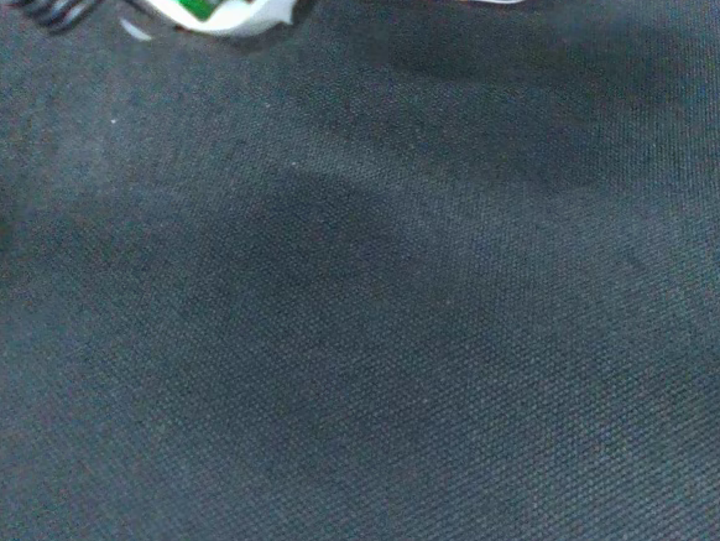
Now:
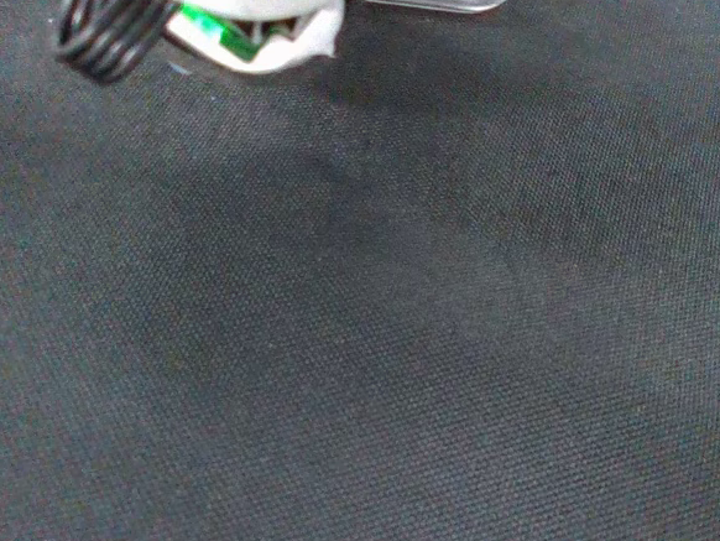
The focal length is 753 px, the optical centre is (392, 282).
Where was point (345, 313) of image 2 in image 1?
[487, 350]
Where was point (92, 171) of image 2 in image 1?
[201, 263]
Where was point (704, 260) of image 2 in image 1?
out of view
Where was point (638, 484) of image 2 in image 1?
out of view
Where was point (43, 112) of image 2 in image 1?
[137, 214]
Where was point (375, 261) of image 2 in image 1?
[500, 291]
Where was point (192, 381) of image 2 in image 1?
[360, 453]
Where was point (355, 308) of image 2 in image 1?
[496, 343]
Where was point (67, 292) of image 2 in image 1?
[214, 390]
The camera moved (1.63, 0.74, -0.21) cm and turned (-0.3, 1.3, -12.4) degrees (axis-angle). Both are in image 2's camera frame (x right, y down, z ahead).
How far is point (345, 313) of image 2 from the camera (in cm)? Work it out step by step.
Match in image 1: (487, 350)
Lens distortion: small
Corrected for the turn = (487, 350) rotated by (0.3, -1.3, 12.4) degrees = (453, 363)
Shift in x = 453 − 345 = 108 px
Pixels from centre = 453 − 392 = 61 px
Depth = (focal length × move right − pixels from centre × move ahead) / shift = (753 × 1.63 − 61 × (-0.21)) / 108 = (1227.39 − (-12.81)) / 108 = 1240.2 / 108 = 11.5 cm
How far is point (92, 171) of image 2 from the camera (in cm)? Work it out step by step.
Match in image 1: (201, 263)
Lens distortion: small
Corrected for the turn = (201, 263) rotated by (0.3, -1.3, 12.4) degrees = (192, 216)
Shift in x = 192 − 92 = 100 px
Pixels from centre = 192 − 392 = -200 px
Depth = (focal length × move right − pixels from centre × move ahead) / shift = (753 × 1.63 − (-200) × (-0.21)) / 100 = (1227.39 − 42) / 100 = 1185.39 / 100 = 11.9 cm
